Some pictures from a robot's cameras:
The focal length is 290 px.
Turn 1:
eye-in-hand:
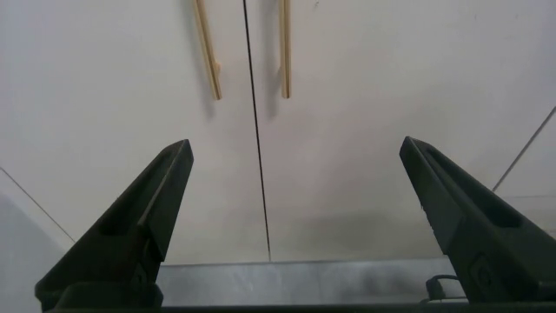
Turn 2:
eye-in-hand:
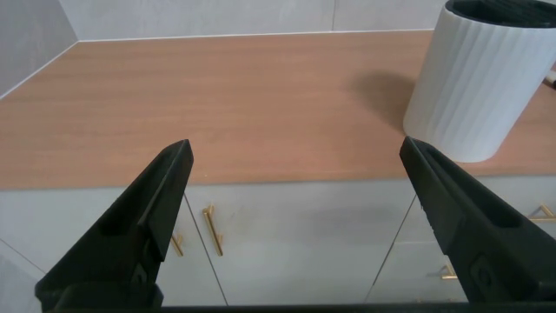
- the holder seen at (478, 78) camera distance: 32 cm.
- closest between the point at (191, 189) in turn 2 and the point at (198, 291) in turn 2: The point at (191, 189) in turn 2.
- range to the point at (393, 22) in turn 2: 80 cm.
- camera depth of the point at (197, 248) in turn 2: 57 cm.
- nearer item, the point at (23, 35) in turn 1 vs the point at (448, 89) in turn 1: The point at (23, 35) in turn 1.
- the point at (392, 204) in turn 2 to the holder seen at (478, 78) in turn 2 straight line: 23 cm.
